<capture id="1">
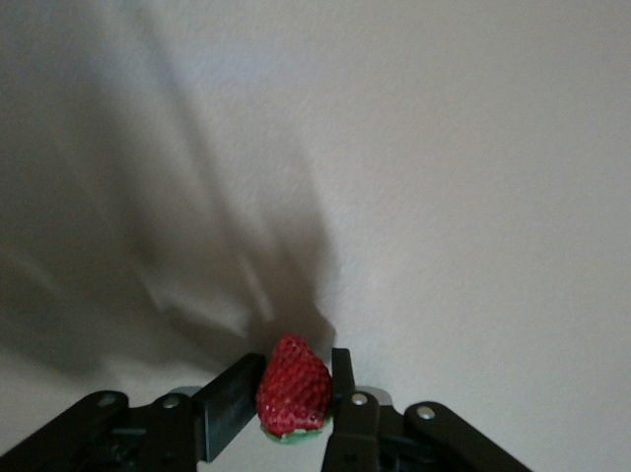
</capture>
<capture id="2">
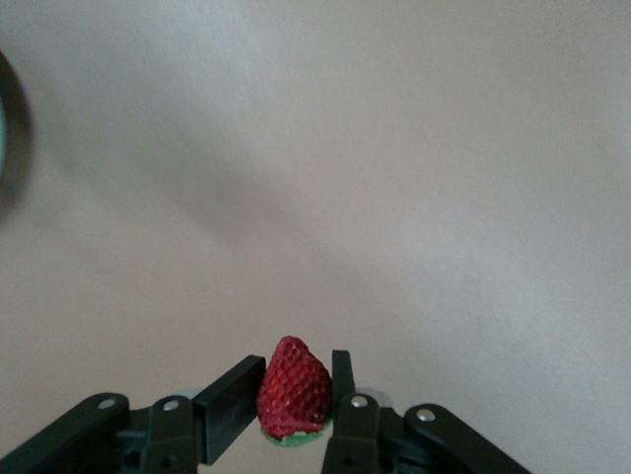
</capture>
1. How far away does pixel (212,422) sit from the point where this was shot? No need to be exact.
11 cm
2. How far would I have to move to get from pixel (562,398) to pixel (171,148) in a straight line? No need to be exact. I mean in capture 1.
25 cm
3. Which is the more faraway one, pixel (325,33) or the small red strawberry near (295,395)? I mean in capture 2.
Pixel (325,33)
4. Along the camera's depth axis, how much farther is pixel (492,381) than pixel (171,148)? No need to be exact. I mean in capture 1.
8 cm
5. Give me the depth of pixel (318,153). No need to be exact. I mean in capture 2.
30 cm
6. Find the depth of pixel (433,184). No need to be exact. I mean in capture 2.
30 cm
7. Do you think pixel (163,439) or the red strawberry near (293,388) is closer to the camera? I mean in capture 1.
Pixel (163,439)
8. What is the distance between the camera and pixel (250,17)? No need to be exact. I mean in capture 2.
28 cm
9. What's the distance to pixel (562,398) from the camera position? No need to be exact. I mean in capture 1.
22 cm
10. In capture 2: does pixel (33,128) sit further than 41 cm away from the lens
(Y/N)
N
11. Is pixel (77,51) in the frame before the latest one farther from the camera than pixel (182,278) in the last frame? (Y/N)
N
